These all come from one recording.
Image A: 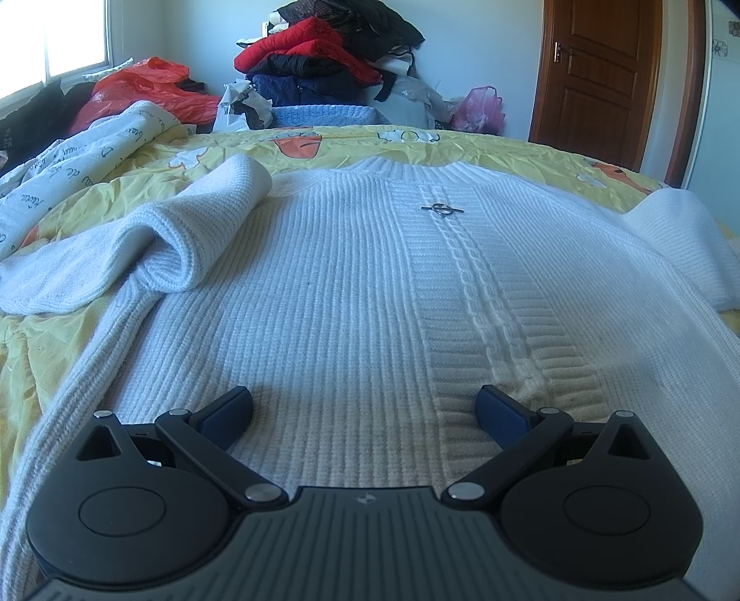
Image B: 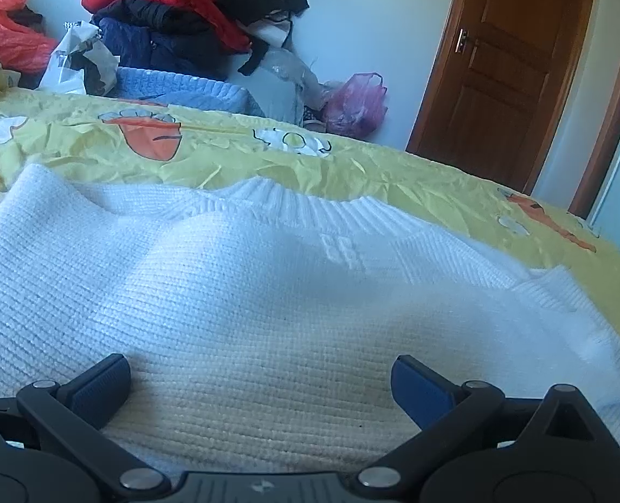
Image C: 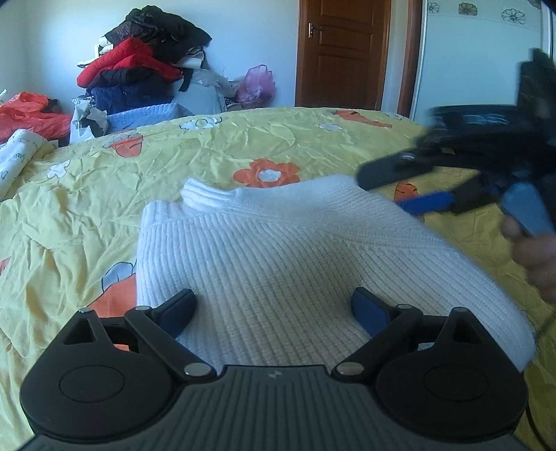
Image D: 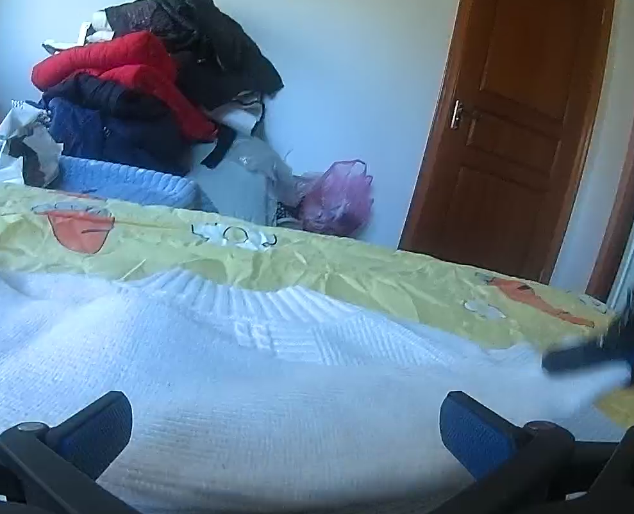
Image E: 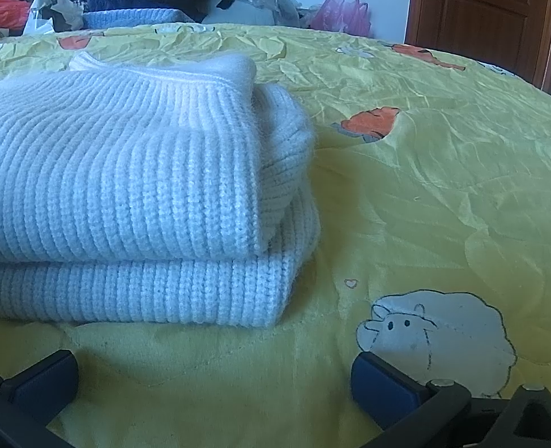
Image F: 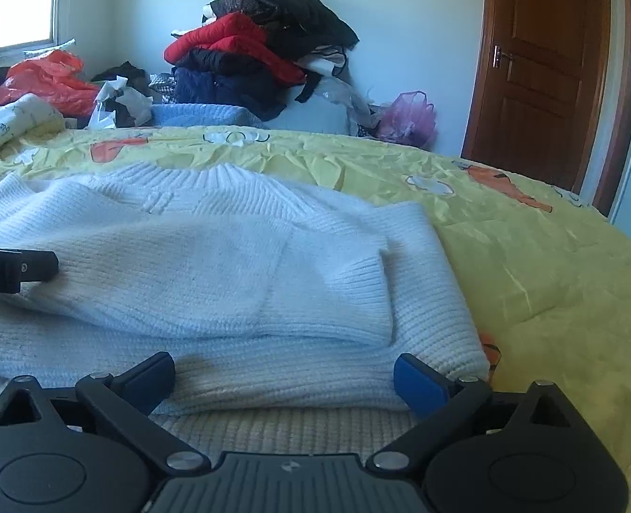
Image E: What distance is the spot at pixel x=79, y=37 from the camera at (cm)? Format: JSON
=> {"value_cm": 57.3}
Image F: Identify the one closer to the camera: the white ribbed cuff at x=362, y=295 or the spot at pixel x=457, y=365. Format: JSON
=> {"value": "spot at pixel x=457, y=365"}
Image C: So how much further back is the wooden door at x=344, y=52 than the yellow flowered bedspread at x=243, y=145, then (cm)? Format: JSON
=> {"value_cm": 142.7}
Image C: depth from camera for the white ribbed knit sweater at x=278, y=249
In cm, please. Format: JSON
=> {"value_cm": 17.0}
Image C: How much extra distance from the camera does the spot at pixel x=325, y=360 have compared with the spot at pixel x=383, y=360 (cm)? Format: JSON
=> {"value_cm": 4.5}
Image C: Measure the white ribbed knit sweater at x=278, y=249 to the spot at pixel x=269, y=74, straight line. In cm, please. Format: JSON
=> {"value_cm": 197.6}
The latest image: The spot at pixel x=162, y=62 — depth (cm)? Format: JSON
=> {"value_cm": 207.1}
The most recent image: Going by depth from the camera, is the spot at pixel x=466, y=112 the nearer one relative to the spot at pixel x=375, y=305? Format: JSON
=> {"value": false}
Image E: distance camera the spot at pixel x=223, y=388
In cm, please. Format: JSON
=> {"value_cm": 13.4}
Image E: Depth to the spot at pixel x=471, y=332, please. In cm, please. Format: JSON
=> {"value_cm": 16.5}
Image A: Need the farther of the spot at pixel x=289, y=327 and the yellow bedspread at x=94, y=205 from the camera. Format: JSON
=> {"value": "yellow bedspread at x=94, y=205"}
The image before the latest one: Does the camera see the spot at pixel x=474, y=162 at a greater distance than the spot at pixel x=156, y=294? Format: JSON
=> {"value": true}
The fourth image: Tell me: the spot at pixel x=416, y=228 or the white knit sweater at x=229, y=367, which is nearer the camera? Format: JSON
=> {"value": "white knit sweater at x=229, y=367"}
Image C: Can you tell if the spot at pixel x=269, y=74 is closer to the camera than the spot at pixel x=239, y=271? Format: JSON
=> {"value": false}
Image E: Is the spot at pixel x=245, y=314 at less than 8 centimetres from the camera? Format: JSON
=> {"value": false}
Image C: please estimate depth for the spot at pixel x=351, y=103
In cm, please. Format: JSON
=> {"value_cm": 219.3}
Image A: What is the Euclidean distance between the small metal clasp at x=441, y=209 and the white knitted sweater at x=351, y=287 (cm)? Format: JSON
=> {"value_cm": 13.9}
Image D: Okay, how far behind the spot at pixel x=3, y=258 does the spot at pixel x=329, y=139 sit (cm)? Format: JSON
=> {"value_cm": 187.3}
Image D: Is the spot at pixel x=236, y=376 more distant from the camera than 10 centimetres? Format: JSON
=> {"value": true}
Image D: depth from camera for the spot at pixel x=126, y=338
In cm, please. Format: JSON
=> {"value_cm": 22.5}
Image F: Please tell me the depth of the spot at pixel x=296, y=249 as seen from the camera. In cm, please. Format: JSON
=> {"value_cm": 21.1}
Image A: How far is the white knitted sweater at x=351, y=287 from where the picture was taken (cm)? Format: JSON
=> {"value_cm": 19.8}
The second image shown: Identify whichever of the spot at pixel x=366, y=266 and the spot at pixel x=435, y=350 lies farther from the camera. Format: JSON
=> {"value": "spot at pixel x=366, y=266"}
